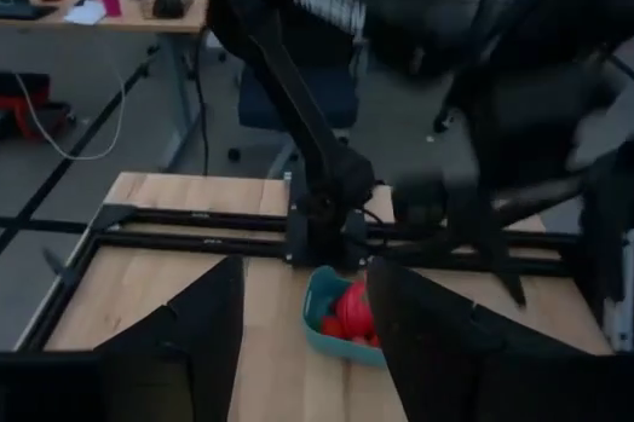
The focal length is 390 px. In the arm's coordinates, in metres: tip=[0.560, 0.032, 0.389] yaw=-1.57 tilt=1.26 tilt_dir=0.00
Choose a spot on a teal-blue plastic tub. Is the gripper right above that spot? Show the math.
Teal-blue plastic tub: at (328, 284)
Going straight down, the gripper lands: below the image
Gap right in the image ≈ 0.063 m
Gap up in the image ≈ 0.284 m
Image right, in the arm's axes = (cos(yaw), sin(yaw)) = (cos(-1.57), sin(-1.57)) = (0.001, -1.000)
Image up, in the arm's axes = (-sin(yaw), cos(yaw)) = (1.000, 0.001)
Move = gap right × image right + gap up × image up = 0.063 × (0.001, -1.000) + 0.284 × (1.000, 0.001) = (0.284, -0.063) m
Target = tip + move = (0.560, 0.032) + (0.284, -0.063) = (0.844, -0.031) m
Length of the move = √(0.284² + (-0.063)²) = 0.291 m
Lined up (within 0.02 m)? 0.291 ≥ 0.02, so no
